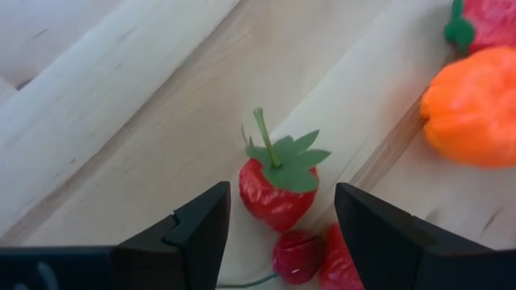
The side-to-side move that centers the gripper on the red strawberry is 0.3 centimeters left.
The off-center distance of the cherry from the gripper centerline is 0.4 centimeters right.
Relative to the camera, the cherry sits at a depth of 10.5 centimeters.
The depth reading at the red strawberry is 10.1 centimeters.
